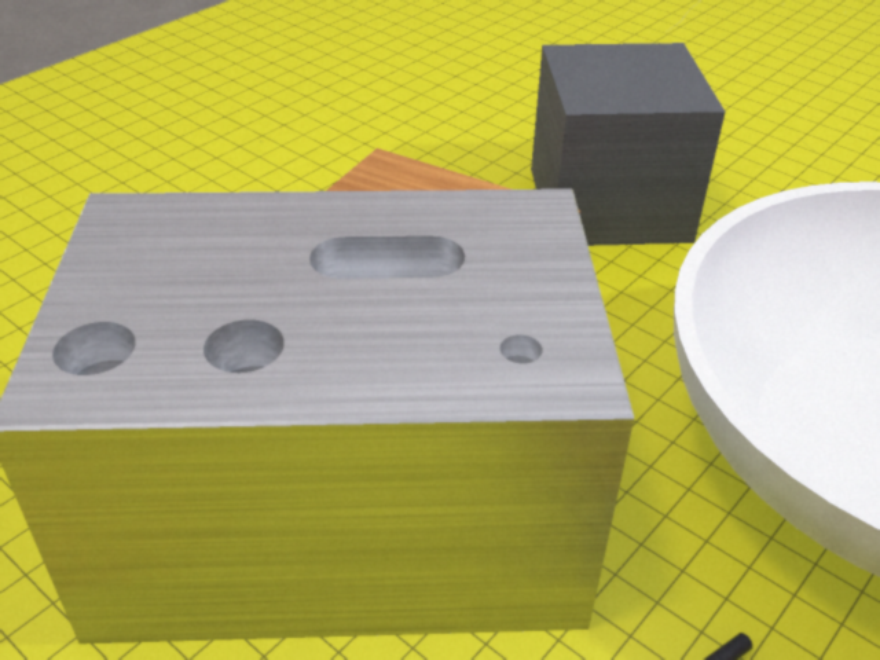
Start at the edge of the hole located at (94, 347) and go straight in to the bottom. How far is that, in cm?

1 centimetre.

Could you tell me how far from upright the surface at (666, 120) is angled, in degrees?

2°.

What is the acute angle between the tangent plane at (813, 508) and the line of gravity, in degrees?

8°.

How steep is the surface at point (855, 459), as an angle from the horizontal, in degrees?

0°.

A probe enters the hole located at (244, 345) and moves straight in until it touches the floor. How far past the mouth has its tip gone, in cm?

1 centimetre.

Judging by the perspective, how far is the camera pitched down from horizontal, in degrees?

41°.

